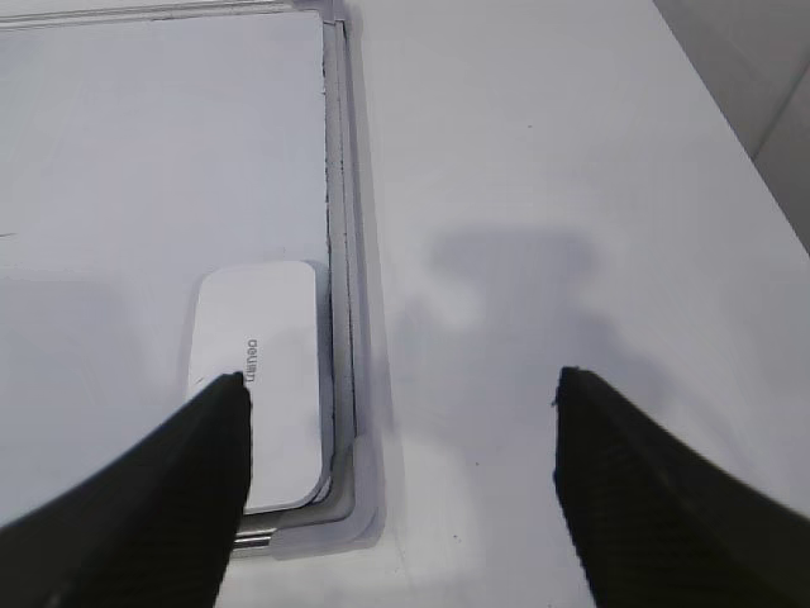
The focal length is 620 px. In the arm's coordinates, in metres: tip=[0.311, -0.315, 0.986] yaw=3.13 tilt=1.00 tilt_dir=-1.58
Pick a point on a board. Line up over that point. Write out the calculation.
Board: pixel (241, 152)
Where the gripper would land: (394, 570)
Gap right in the picture: about -0.107 m
Gap up in the picture: about 0.273 m
Picture right, in the arm's axes = (cos(yaw), sin(yaw)) = (cos(3.13), sin(3.13)) = (-1.000, 0.012)
Picture up, in the arm's axes = (-sin(yaw), cos(yaw)) = (-0.012, -1.000)
Move = gap right * picture right + gap up * picture up = -0.107 * (-1.000, 0.012) + 0.273 * (-0.012, -1.000) = (0.104, -0.274) m
Goal = tip + move = (0.311, -0.315) + (0.104, -0.274) = (0.415, -0.589) m
Length of the move = sqrt(0.104^2 + (-0.274)^2) = 0.293 m
Lined up already (within 0.02 m)? 0.293 >= 0.02, so no
